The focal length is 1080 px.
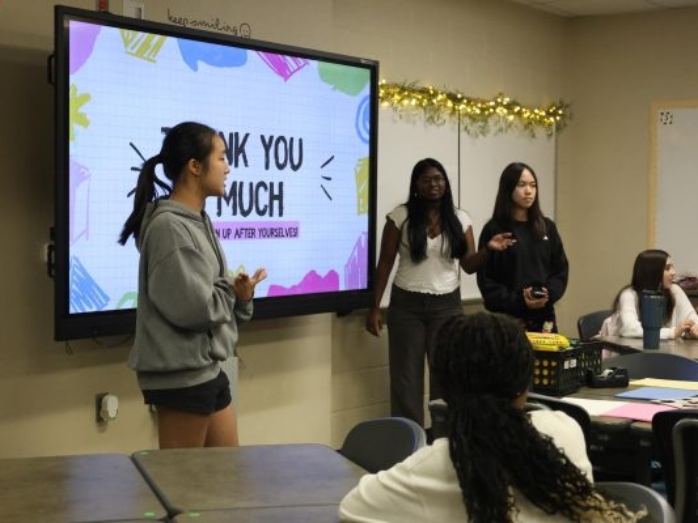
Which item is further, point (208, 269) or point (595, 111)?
point (595, 111)

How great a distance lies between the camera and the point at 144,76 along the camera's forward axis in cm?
428

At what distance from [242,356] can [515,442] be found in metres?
3.42

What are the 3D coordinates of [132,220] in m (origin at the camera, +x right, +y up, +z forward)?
(-0.65, 0.12, 3.27)

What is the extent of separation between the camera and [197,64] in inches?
178

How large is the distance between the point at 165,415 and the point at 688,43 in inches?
213

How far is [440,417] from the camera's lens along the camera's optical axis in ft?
10.7

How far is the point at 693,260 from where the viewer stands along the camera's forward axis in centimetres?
731

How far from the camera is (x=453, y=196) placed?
660cm

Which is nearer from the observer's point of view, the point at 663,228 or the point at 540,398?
the point at 540,398

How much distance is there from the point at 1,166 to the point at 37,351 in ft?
2.31

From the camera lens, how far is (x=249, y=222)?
15.7 feet

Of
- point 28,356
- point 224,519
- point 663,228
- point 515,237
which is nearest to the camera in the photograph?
point 224,519

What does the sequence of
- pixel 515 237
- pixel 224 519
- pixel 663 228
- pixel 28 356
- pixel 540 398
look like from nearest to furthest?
pixel 224 519
pixel 540 398
pixel 28 356
pixel 515 237
pixel 663 228

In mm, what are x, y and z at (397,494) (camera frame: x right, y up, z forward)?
(81, -391, 1808)

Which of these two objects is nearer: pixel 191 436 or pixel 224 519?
pixel 224 519

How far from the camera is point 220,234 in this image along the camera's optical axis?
465cm

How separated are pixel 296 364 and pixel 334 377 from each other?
1.78ft

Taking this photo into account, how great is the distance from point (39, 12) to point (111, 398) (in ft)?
4.99

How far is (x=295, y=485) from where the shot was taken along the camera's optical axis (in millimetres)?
2430

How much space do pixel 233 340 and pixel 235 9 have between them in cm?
212

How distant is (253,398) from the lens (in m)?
5.14

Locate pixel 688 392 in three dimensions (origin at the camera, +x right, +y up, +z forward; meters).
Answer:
(1.14, -0.44, 3.62)
